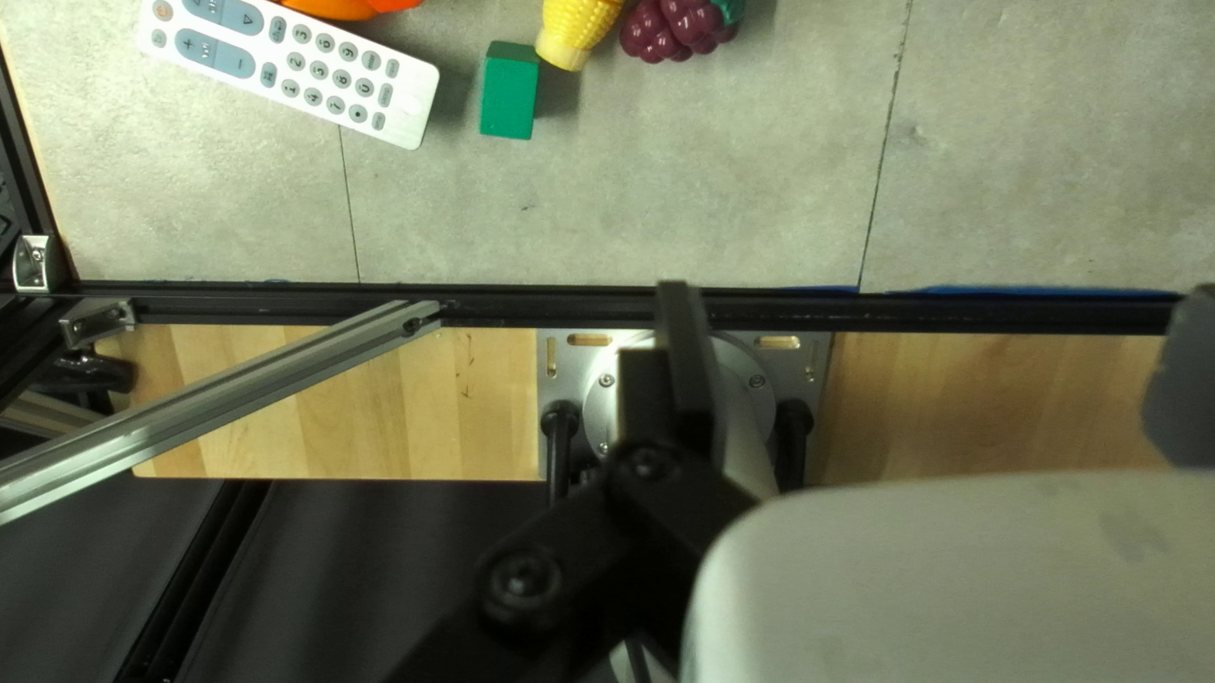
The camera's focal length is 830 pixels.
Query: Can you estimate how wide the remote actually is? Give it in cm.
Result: 4.6 cm
